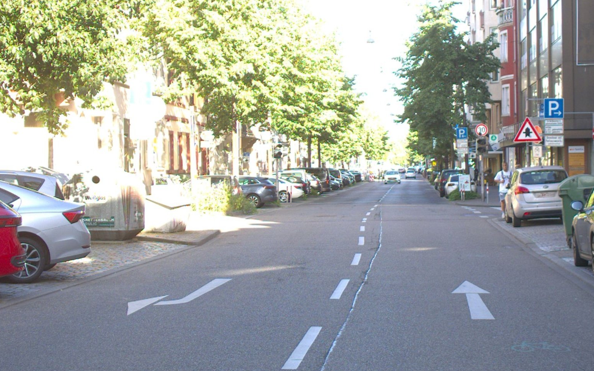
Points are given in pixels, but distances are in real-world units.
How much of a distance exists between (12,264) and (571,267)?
10.3 m

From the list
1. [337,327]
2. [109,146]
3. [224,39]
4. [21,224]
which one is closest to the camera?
[337,327]

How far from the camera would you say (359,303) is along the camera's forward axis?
15887 millimetres

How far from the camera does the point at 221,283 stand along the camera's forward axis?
18583 mm

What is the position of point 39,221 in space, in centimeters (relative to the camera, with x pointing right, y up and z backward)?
(-351, -49, -1792)

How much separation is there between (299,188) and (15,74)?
1691 inches

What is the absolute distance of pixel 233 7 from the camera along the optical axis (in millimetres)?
49626

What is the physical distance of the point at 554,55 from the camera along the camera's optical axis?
7229 centimetres

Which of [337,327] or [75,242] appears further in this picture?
[75,242]

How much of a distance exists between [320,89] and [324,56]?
72.8 inches

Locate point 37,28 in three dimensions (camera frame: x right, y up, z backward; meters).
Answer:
(-5.06, 3.05, -25.70)

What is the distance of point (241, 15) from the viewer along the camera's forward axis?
167 feet

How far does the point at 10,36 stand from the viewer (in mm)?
25451

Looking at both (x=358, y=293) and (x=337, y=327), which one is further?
(x=358, y=293)

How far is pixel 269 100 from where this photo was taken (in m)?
73.6

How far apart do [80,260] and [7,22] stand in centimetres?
692

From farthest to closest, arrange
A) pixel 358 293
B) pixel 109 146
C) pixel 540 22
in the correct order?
pixel 540 22, pixel 109 146, pixel 358 293

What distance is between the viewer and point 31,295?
16.3 meters

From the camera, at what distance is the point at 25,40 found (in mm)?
23709

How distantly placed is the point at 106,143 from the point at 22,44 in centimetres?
2866

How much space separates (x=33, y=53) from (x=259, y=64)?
34.9 meters

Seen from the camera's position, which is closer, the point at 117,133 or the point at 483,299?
the point at 483,299

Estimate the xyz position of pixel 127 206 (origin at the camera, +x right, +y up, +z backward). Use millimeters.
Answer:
(-3641, -441, -28271)
